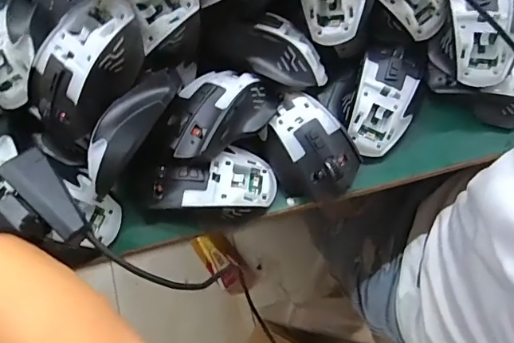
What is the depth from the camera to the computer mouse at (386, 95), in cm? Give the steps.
Edges: (401, 45), (374, 159)
True size across the line of sight ≈ 10.7 cm
Size in pixels = √((401 - 374)² + (159 - 45)²) = 117 px
Focal length ≈ 460 px
Distance = focal length · true size / size in pixels = 460 · 10.7 / 117 = 42.1 cm
